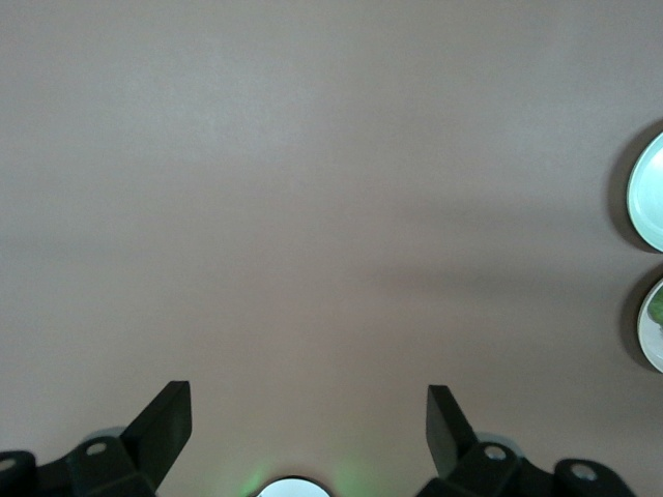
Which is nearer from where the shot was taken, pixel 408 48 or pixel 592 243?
pixel 408 48

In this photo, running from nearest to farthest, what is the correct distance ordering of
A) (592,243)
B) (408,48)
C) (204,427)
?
(408,48) < (592,243) < (204,427)

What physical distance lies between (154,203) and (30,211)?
196mm

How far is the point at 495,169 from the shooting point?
0.57 meters

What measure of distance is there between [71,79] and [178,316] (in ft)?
1.23

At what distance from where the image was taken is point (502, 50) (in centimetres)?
53.1

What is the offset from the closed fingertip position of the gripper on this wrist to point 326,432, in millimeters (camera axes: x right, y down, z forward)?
(-3, 242, 514)

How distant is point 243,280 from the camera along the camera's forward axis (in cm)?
62.1

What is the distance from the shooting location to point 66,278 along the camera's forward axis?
631 millimetres

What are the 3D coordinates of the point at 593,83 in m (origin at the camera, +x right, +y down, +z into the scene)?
(0.348, -0.229, 0.536)

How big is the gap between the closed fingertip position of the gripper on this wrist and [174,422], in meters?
0.05

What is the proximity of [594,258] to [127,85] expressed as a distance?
720 mm

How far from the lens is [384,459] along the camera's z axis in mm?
685

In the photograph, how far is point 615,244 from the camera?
587mm

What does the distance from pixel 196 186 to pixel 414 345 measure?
0.41m

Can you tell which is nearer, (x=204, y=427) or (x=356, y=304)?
(x=356, y=304)

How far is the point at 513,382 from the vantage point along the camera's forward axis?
644 mm

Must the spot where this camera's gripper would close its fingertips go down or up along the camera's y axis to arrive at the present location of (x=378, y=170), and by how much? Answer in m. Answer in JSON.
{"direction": "up", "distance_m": 0.180}

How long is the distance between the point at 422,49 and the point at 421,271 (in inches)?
12.22

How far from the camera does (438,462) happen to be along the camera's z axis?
133 millimetres

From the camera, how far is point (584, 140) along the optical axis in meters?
0.55

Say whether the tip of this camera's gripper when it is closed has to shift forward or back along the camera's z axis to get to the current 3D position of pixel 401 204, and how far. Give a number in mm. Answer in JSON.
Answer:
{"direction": "forward", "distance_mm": 420}

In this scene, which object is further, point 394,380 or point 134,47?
point 394,380

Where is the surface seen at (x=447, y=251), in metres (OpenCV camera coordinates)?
(0.167, -0.003, 0.598)

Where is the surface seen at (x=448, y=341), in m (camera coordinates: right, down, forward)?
(0.179, 0.139, 0.632)

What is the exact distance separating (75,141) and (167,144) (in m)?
0.14

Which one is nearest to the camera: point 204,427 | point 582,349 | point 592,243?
point 592,243
